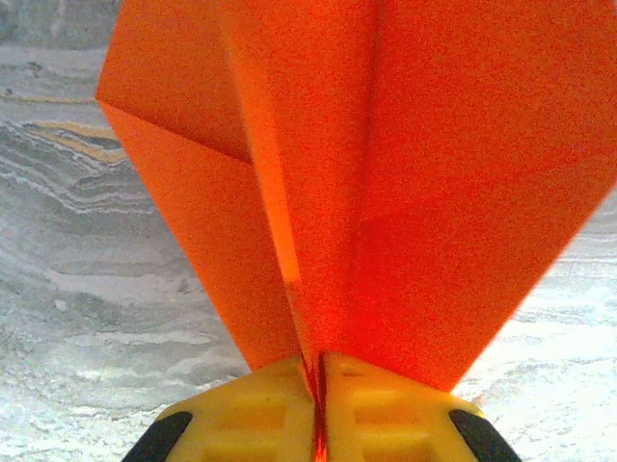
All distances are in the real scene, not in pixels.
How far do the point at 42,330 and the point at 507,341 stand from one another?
121 mm

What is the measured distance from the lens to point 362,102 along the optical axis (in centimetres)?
7.6

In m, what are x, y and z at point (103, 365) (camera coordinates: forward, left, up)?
(0.092, 0.052, -0.033)

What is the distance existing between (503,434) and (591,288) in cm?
5.4

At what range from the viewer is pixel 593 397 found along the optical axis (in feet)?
0.395

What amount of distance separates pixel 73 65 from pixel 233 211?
0.041 meters

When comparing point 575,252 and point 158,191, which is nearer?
point 158,191

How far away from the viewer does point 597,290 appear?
4.19 inches

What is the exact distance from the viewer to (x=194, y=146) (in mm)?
76

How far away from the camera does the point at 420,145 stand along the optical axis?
8.0 centimetres

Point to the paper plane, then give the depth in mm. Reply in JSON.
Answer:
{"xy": [387, 173], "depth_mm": 82}

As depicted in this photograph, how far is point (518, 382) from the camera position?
114 millimetres

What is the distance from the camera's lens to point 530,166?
0.273ft

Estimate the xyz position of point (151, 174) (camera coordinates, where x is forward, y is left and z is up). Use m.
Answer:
(0.078, 0.033, 0.012)

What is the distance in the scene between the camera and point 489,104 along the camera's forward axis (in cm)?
7.8

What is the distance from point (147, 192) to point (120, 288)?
24 millimetres
